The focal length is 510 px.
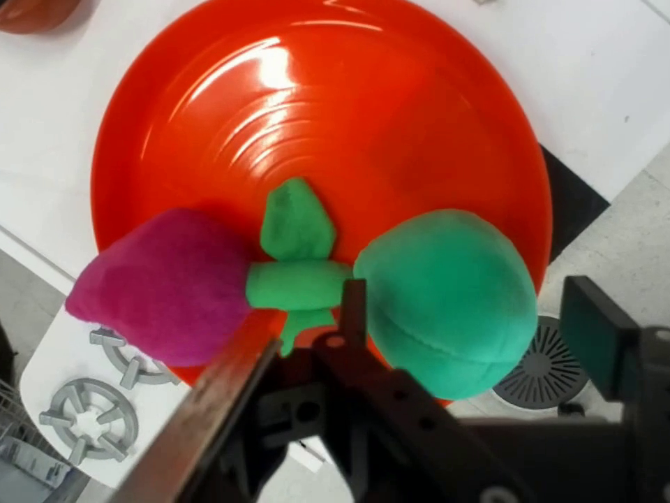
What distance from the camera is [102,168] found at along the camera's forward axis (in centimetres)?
21.7

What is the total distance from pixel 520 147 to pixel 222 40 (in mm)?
120

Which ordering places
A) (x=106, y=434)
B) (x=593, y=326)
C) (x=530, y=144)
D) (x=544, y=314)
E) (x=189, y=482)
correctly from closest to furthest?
(x=189, y=482) → (x=593, y=326) → (x=530, y=144) → (x=106, y=434) → (x=544, y=314)

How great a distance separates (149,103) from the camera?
213mm

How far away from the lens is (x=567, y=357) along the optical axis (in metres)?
1.06

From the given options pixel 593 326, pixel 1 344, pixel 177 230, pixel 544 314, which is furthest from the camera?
pixel 1 344

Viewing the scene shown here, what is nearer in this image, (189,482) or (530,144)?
(189,482)

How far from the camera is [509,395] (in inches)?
43.44

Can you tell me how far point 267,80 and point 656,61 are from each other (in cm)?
14.5

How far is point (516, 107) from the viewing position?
172 mm

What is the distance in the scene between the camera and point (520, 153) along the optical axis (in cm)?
18.2

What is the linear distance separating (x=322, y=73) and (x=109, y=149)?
9.1 cm

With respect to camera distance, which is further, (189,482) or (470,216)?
(470,216)

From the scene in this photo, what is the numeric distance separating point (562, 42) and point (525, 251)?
0.08 metres

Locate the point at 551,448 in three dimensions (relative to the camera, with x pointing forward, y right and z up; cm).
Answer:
(8.7, 3.8, -3.5)

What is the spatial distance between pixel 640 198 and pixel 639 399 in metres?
1.00

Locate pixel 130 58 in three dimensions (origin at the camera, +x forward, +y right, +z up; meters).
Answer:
(0.221, -0.084, 0.080)

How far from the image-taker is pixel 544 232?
183 millimetres

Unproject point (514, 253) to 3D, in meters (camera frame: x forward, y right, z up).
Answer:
(0.168, 0.061, -0.001)

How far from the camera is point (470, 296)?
15.5cm

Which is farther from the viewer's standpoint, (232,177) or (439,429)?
(232,177)

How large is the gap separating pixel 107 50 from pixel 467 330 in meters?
0.18

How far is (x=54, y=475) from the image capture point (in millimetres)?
1254
